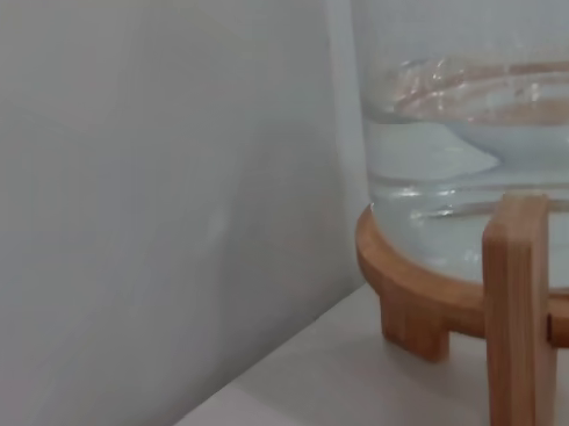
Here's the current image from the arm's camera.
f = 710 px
<question>how far away is the spot at pixel <34, 229> from the camera in this shot
Use m. Digits only.</question>
<answer>0.297</answer>
<question>Between the spot at pixel <177, 316> and the spot at pixel <6, 131>, how far is it, in m? Digits only.</question>
<answer>0.125</answer>
<question>nearer the camera? the spot at pixel <171, 246> or the spot at pixel <511, 267></question>
<answer>spot at pixel <511, 267></answer>
<question>Would you say the spot at pixel <6, 131> or the spot at pixel <382, 383> is farther from the camera?</question>
<answer>spot at pixel <382, 383></answer>
<question>How far into the scene is the spot at pixel <177, 316>, counting from the camera, in m? Digits only.</question>
<answer>0.358</answer>
<question>Let me check the distance from the spot at pixel <386, 144> to the spot at pixel <34, 229>. Use m. Digits only.</question>
<answer>0.150</answer>
<question>In this picture, how far from the camera is the spot at pixel <386, 144>, in m? Digits only.</question>
<answer>0.250</answer>
